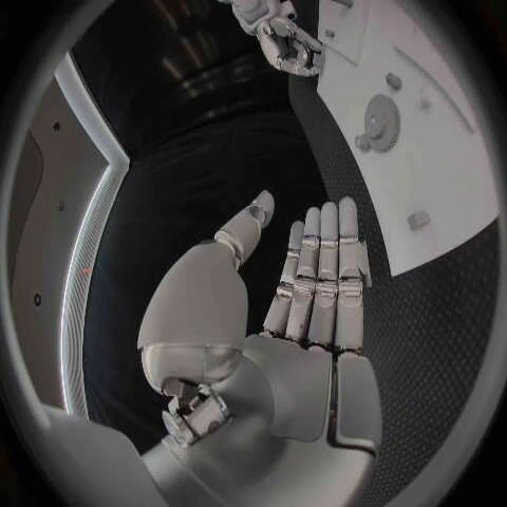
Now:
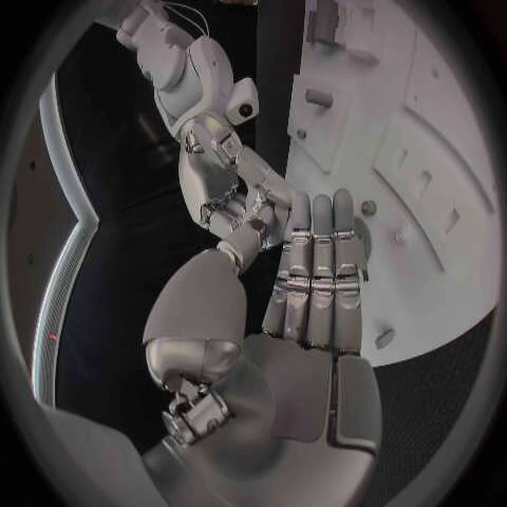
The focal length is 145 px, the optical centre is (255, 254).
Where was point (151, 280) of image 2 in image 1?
[181, 205]
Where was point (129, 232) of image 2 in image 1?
[159, 166]
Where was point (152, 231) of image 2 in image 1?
[182, 162]
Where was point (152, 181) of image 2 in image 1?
[181, 116]
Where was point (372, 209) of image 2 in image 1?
[397, 83]
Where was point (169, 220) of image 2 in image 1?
[199, 150]
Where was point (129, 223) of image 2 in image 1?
[159, 158]
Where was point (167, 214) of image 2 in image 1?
[197, 146]
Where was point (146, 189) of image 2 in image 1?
[175, 125]
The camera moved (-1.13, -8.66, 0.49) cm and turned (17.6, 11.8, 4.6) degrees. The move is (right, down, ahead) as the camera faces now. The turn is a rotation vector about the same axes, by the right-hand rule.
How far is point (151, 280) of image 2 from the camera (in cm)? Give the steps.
Match in image 1: (181, 205)
Lens distortion: too large to triangulate
Depth: about 74.1 cm
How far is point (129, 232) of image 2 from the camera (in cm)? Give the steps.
Match in image 1: (159, 166)
Lens distortion: too large to triangulate
Depth: about 94.5 cm
